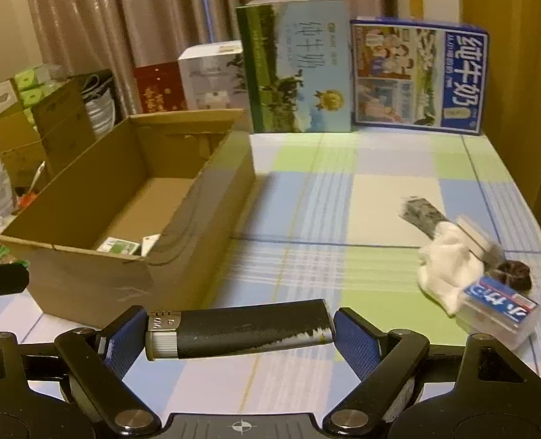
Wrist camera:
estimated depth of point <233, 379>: 33.1 cm
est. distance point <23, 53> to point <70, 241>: 187.8 cm
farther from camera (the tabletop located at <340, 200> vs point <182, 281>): the tabletop located at <340, 200>
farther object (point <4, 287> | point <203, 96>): point <203, 96>
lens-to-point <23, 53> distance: 159.6 cm
